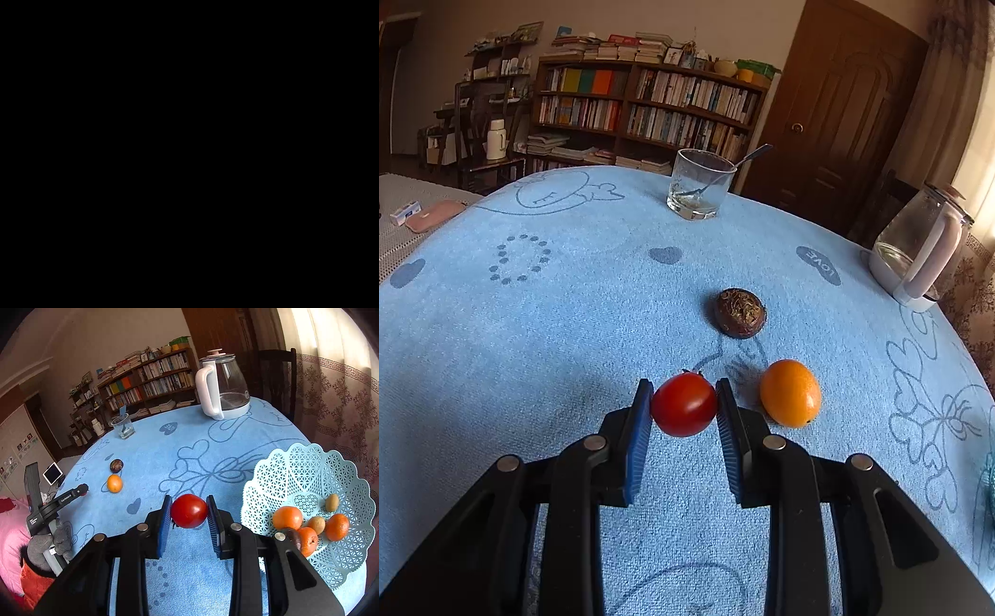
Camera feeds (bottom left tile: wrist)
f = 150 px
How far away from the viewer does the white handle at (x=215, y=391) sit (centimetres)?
Looks like 33.7 cm.
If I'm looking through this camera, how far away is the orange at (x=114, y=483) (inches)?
The orange at (x=114, y=483) sits about 11.2 in away.
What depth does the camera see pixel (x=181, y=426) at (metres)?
Estimated at 0.432 m.
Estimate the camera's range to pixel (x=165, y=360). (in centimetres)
Estimated at 148.8 cm.
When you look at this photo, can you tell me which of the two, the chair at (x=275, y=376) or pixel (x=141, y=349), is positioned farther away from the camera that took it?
My answer is pixel (x=141, y=349).
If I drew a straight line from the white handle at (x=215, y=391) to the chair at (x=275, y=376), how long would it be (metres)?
Looks like 0.955 m.
